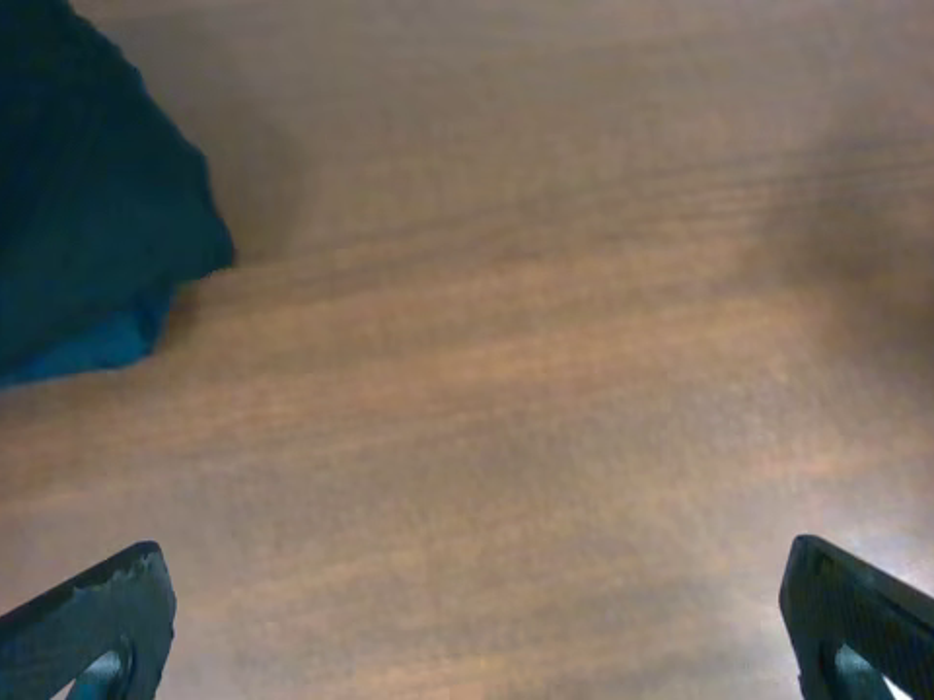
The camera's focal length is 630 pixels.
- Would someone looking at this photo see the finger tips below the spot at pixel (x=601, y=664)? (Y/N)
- N
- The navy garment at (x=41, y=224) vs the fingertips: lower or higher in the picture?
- higher
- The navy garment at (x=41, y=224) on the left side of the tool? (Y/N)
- Y
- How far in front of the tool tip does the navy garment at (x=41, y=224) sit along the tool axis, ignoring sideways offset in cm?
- 25.3 cm
